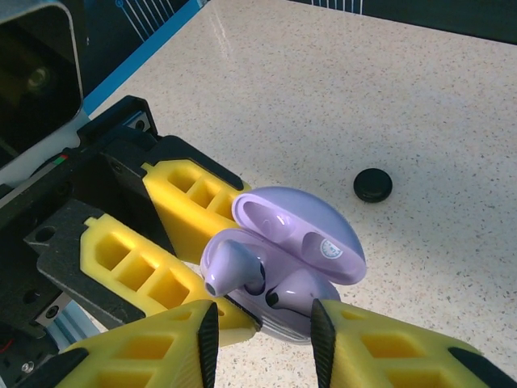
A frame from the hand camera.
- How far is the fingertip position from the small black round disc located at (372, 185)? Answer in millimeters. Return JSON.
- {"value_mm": 355}
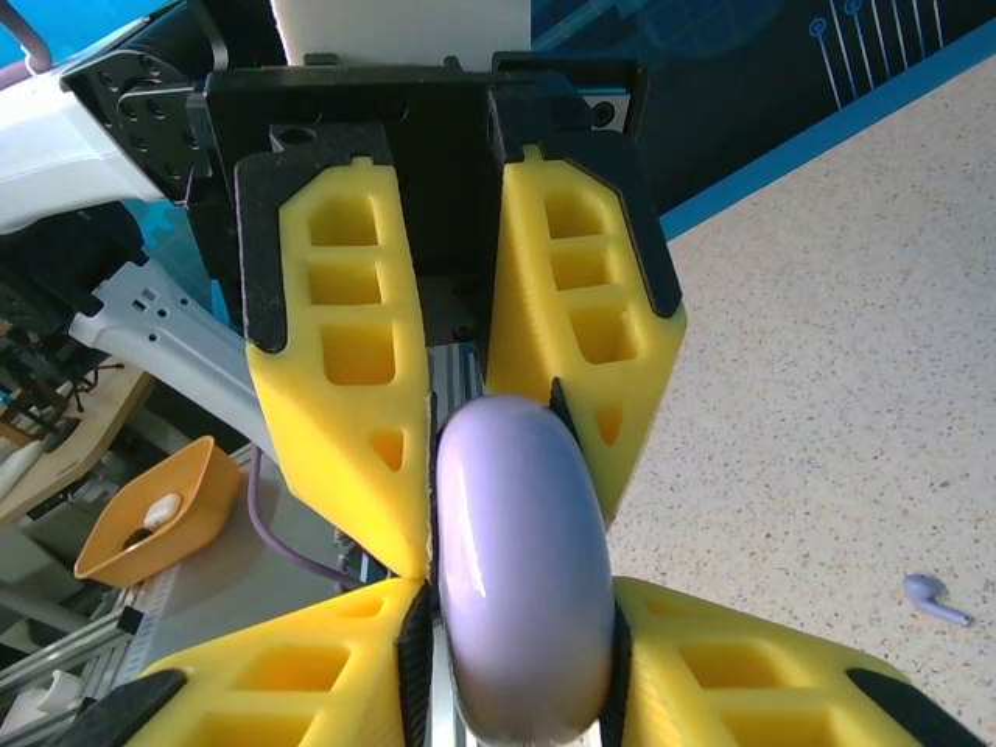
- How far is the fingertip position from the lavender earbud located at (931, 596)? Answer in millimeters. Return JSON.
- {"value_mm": 333}
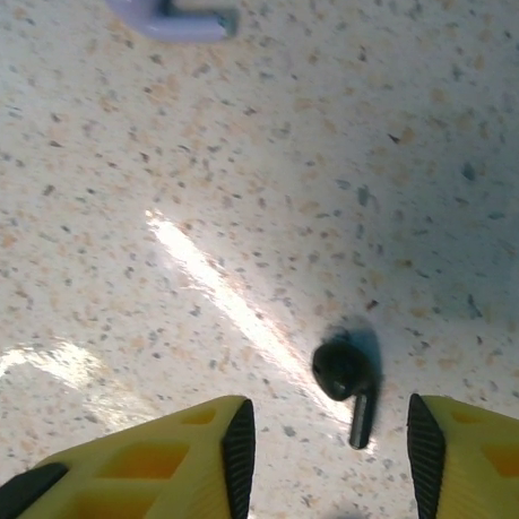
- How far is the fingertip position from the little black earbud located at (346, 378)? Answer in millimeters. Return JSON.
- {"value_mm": 26}
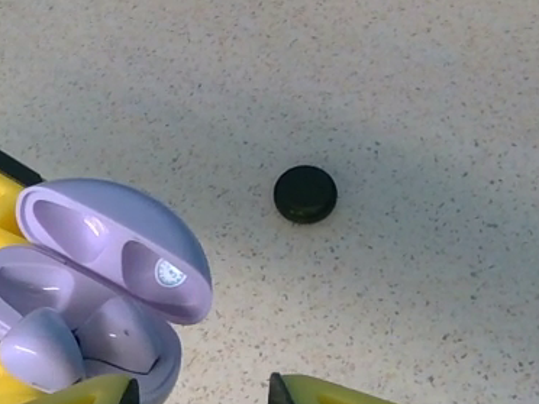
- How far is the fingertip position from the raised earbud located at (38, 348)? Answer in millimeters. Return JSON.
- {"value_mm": 32}
